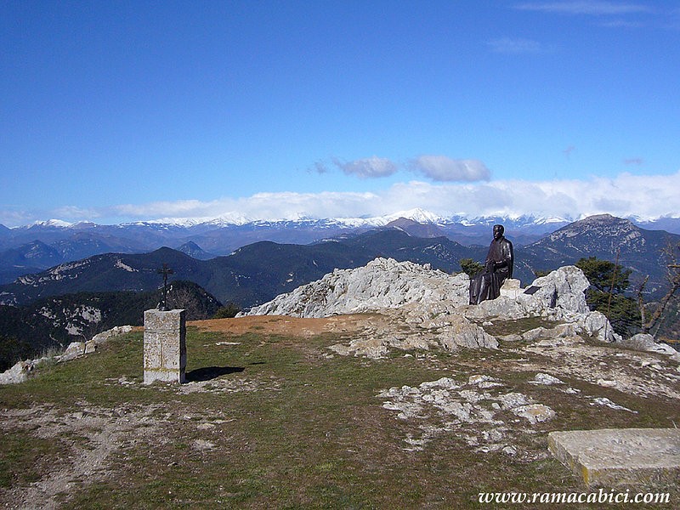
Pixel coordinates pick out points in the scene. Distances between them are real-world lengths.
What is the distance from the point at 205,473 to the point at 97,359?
1439cm

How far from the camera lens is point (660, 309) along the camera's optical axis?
126 feet

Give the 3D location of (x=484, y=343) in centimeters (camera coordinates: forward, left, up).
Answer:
(2394, -682, -420)

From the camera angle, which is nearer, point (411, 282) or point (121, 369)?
point (121, 369)

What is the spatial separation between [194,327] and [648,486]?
1051 inches

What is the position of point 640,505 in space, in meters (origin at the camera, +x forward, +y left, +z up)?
(8.84, -5.25, -4.37)

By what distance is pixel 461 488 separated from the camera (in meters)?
9.69

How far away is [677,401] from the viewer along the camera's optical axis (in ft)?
52.0

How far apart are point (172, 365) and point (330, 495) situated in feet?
35.4

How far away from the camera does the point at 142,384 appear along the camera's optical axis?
18359 millimetres

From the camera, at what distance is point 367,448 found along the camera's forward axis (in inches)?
469

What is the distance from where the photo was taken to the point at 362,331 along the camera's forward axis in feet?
95.4

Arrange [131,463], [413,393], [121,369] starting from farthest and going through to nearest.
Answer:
[121,369] → [413,393] → [131,463]

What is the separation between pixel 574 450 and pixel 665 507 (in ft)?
5.81

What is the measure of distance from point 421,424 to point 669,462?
5.84m

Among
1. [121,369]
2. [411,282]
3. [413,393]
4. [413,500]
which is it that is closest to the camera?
[413,500]

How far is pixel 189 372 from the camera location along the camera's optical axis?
20.5m

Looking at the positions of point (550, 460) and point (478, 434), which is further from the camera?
point (478, 434)

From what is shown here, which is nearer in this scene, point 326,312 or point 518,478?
point 518,478

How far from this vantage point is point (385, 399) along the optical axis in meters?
16.1

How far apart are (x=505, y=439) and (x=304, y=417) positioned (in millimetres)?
5503

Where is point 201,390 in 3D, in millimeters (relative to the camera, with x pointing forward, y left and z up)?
(17719, 4839, -4750)

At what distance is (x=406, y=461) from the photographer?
436 inches
